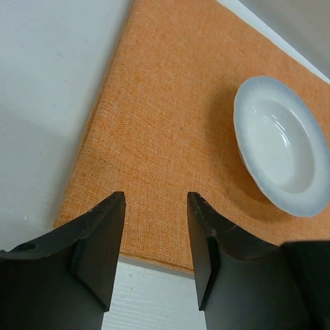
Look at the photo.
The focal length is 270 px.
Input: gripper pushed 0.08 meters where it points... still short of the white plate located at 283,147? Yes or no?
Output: Yes.
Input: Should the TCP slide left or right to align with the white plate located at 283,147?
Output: Going by the photo, right.
